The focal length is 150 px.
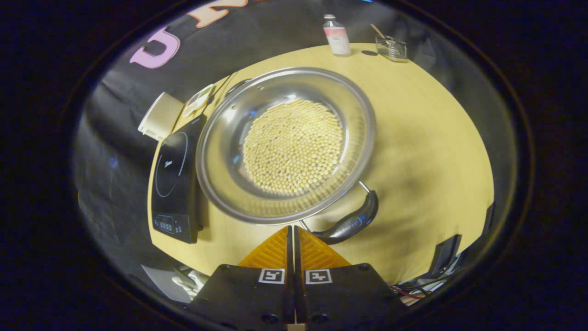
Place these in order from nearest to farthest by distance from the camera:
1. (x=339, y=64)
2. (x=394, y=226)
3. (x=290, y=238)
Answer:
(x=290, y=238) < (x=394, y=226) < (x=339, y=64)

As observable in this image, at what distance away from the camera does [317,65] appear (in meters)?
0.314

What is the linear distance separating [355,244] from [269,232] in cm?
13.7

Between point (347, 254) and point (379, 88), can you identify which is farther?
point (379, 88)

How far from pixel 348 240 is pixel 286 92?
318 millimetres

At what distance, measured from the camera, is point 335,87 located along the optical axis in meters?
0.200

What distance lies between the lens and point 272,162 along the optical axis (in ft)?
0.826

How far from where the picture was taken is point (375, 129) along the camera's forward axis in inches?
5.80

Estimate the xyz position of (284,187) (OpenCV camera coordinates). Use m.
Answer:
(-0.015, 0.032, 0.228)

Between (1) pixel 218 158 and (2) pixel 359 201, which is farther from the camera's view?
(1) pixel 218 158

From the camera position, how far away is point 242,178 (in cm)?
24.9

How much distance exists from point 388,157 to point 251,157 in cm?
23.8

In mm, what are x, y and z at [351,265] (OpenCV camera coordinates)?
(34, 64, 64)

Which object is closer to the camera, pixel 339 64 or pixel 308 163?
pixel 308 163

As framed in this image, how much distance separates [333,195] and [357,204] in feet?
0.235

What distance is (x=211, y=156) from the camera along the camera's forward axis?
9.13 inches

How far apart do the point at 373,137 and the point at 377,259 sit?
19.3 cm

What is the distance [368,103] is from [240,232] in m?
0.312

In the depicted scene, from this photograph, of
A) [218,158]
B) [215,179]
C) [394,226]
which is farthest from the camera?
[218,158]

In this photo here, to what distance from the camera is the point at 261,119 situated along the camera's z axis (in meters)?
0.284

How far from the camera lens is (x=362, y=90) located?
0.163 m

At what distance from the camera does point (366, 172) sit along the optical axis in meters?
0.200

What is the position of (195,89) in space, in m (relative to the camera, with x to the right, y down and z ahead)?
(-0.454, -0.418, 0.472)
